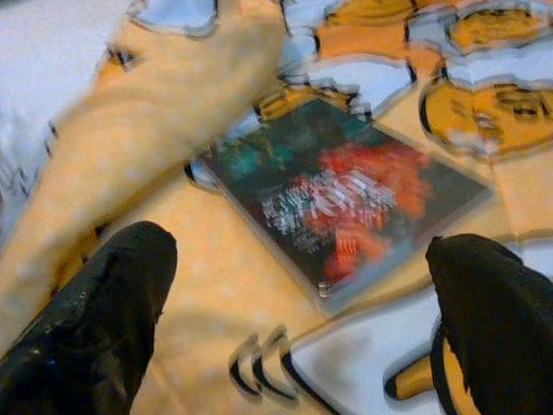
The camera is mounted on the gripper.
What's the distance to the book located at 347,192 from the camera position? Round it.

The distance between the lens and the book located at 347,192 is 0.28m.

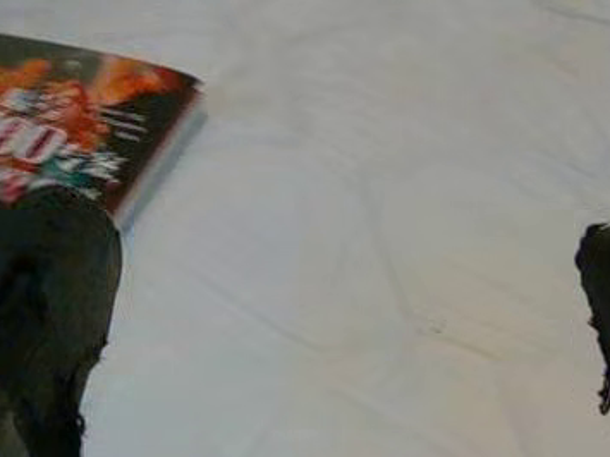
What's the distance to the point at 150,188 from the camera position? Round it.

The distance between the lens and the point at 150,188 is 0.33m.

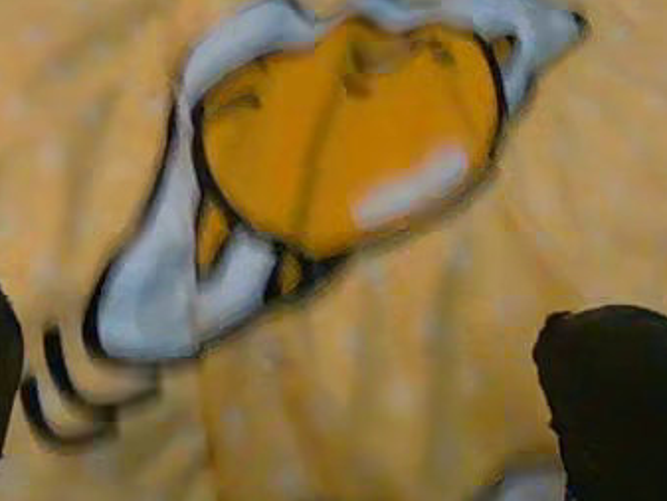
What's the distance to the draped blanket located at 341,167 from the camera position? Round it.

The distance between the lens and the draped blanket located at 341,167 is 0.31m.

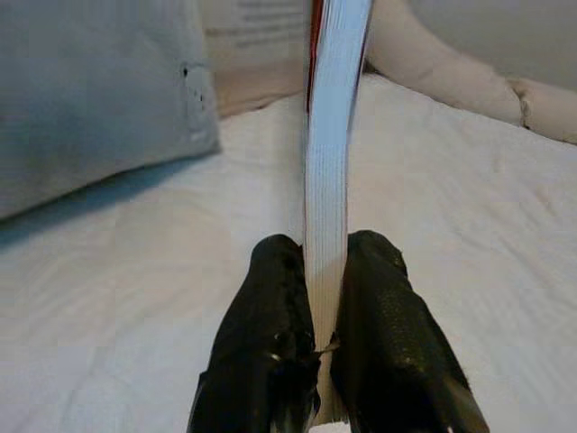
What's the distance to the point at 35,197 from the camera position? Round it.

The distance between the lens and the point at 35,197 is 0.33m.

